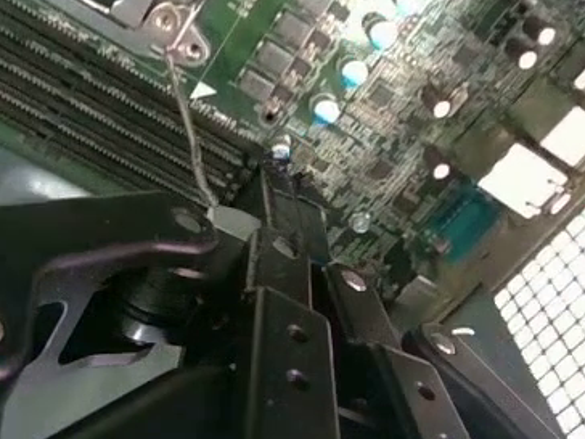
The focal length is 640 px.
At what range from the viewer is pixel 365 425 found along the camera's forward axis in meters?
0.09

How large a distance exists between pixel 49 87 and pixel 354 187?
10.8 cm

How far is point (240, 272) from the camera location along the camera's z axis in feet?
0.37

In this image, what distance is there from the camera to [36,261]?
80 mm

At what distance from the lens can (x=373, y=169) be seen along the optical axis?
0.735 feet

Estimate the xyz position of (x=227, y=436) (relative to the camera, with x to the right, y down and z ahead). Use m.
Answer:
(-0.008, 0.025, 0.073)

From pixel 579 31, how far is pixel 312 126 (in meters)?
0.09

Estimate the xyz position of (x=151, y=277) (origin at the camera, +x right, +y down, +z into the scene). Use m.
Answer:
(-0.023, 0.010, 0.104)

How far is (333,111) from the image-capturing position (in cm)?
20.4

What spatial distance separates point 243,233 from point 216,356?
35 mm

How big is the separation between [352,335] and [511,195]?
11.1cm

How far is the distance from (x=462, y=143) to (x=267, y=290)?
13.9 cm

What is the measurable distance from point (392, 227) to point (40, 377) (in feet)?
0.54

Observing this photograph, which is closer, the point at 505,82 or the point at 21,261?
the point at 21,261

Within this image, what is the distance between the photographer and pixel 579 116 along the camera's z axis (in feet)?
0.62

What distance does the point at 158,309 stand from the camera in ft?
0.35

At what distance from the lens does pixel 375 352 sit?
10.0cm

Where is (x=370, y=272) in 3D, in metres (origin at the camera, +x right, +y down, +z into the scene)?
(0.029, 0.020, 0.246)

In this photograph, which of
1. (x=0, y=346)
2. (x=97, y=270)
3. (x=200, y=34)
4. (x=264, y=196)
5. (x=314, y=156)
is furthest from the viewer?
(x=314, y=156)

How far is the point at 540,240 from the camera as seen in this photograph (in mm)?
202

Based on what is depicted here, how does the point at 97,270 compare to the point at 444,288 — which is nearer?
the point at 97,270

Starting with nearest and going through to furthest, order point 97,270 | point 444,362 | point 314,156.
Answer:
1. point 97,270
2. point 444,362
3. point 314,156

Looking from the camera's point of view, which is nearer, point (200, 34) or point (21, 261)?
point (21, 261)
